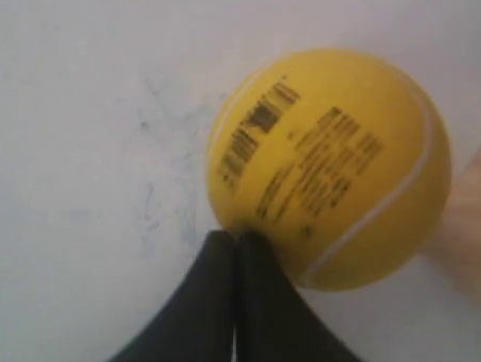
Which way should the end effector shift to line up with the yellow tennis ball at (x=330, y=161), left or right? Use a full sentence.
To line up with the yellow tennis ball at (x=330, y=161), the gripper must shift right.

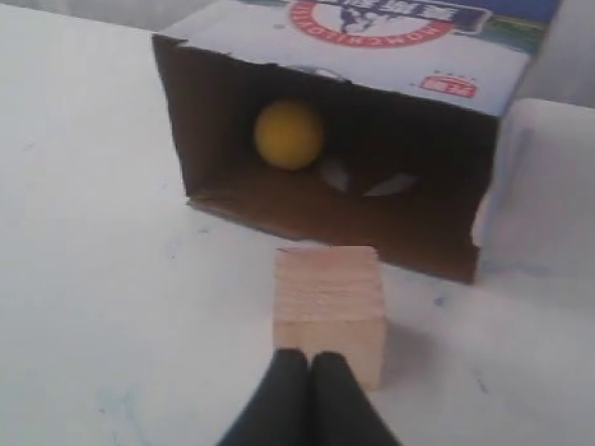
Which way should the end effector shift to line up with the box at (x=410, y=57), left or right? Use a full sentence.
To line up with the box at (x=410, y=57), the gripper must shift right.

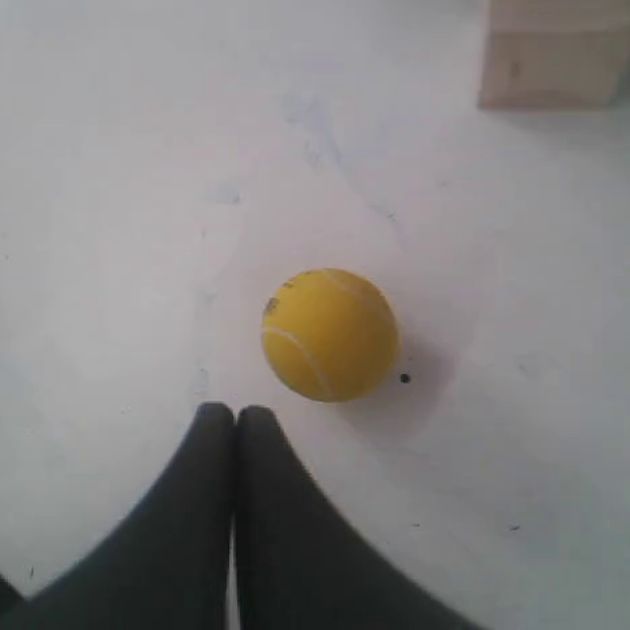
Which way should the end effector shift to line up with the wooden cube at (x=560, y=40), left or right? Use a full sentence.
To line up with the wooden cube at (x=560, y=40), the gripper must shift right.

